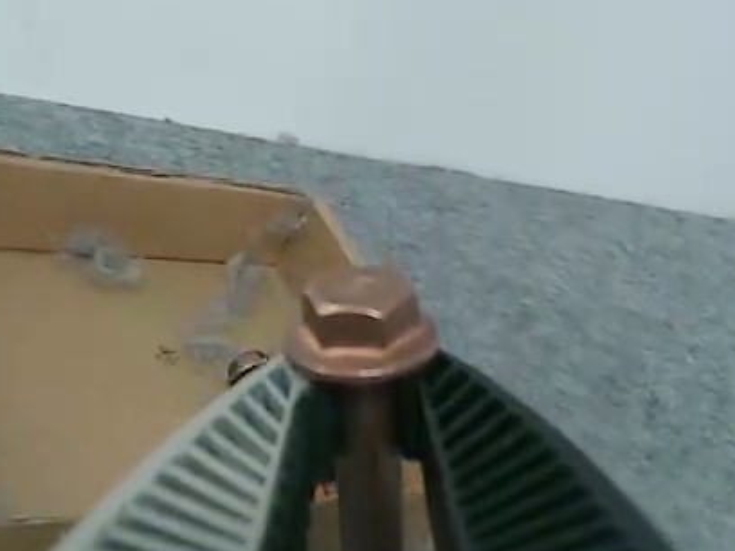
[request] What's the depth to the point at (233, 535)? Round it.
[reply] Approx. 9 cm.
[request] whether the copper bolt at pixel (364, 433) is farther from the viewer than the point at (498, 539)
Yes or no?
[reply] Yes.
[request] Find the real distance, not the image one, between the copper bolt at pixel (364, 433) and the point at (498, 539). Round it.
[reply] Approx. 3 cm.
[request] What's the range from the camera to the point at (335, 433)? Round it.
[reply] Approx. 12 cm.
